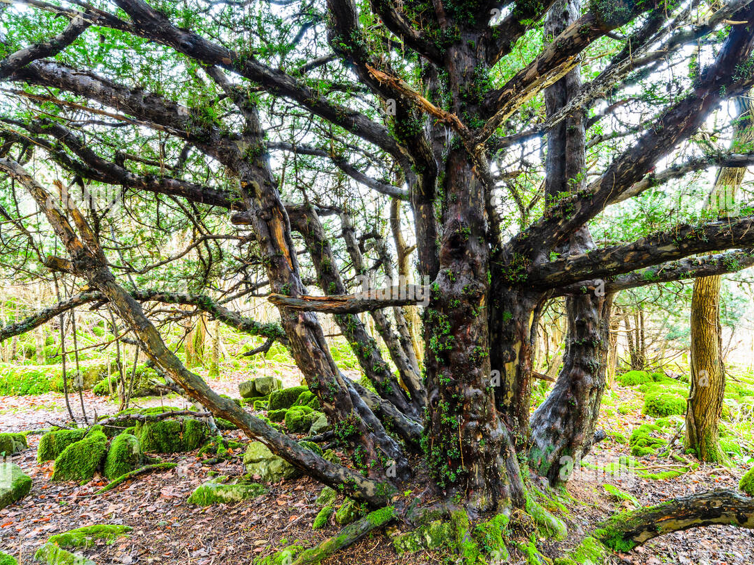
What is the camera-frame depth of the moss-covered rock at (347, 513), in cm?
380.9
